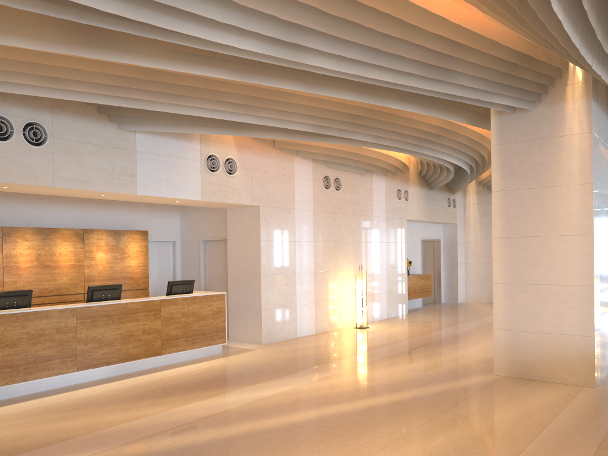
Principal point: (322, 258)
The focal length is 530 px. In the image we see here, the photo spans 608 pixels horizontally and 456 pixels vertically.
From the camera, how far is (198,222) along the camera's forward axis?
36.6 ft

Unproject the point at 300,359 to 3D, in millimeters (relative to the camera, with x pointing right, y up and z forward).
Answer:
(-345, -1622, 8448)

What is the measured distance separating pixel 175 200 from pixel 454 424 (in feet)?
18.9

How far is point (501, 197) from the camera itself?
7.09m

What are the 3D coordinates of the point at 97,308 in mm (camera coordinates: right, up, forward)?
(-3088, -688, 7241)

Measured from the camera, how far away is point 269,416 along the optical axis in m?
5.50

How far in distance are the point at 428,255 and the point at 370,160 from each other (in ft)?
19.6

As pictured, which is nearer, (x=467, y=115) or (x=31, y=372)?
(x=31, y=372)

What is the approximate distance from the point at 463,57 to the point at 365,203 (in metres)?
7.18

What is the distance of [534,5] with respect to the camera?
163 inches

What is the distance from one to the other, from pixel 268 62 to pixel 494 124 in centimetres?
358

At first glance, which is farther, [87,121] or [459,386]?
[87,121]

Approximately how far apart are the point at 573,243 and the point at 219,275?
22.5ft

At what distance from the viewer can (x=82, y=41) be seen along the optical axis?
469 centimetres

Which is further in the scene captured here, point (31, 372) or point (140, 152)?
point (140, 152)

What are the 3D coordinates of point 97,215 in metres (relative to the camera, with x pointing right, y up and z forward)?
(-4.27, 0.81, 10.01)

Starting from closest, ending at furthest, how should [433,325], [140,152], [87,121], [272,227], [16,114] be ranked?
1. [16,114]
2. [87,121]
3. [140,152]
4. [272,227]
5. [433,325]

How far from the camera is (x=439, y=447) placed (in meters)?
4.55

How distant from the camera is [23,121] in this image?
6.48m

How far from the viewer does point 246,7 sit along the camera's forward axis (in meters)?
4.41

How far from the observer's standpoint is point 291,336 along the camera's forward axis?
1051cm

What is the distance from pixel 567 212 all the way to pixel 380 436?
12.4 feet

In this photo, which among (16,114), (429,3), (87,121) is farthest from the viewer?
(87,121)
